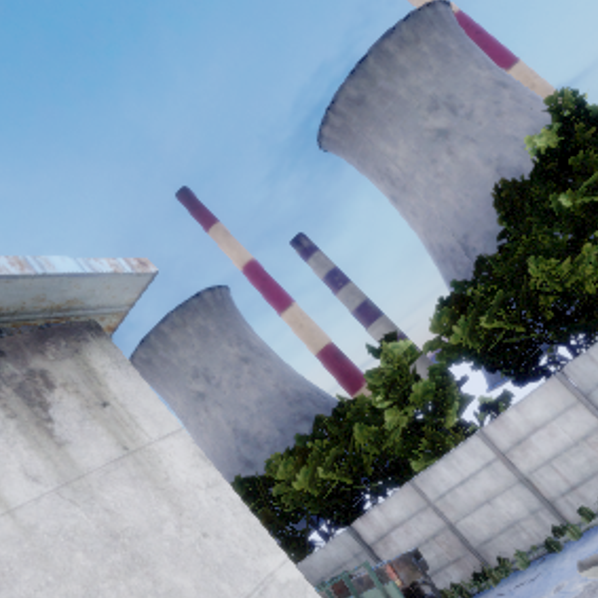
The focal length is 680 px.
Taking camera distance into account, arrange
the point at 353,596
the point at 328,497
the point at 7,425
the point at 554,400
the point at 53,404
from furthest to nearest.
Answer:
the point at 328,497 → the point at 554,400 → the point at 353,596 → the point at 53,404 → the point at 7,425

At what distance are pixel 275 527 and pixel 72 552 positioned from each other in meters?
28.6

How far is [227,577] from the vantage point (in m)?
4.73

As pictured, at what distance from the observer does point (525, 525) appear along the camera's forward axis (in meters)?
21.2

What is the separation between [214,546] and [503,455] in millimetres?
17920

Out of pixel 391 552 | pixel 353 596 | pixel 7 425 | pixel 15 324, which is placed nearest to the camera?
pixel 7 425

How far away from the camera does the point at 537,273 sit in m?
22.5

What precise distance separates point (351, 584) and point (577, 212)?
12.7 meters

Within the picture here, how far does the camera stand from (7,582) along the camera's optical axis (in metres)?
3.51

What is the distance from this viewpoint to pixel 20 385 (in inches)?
185

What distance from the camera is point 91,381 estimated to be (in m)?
5.28

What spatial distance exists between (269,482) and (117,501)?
1160 inches

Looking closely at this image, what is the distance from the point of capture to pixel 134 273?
579cm

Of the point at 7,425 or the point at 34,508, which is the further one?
the point at 7,425

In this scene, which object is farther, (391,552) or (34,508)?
(391,552)

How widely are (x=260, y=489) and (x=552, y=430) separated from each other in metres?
16.1

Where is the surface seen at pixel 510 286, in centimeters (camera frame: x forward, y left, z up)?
(2437, -669, 19)

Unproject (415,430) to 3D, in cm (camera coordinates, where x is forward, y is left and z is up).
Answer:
(2440, -387, -473)

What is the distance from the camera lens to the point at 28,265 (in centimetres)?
483

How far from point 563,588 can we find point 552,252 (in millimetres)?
11423

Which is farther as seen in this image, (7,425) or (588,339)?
(588,339)

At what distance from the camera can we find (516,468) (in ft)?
69.6

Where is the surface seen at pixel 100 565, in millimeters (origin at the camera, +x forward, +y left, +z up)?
(4041, 1281, -1728)
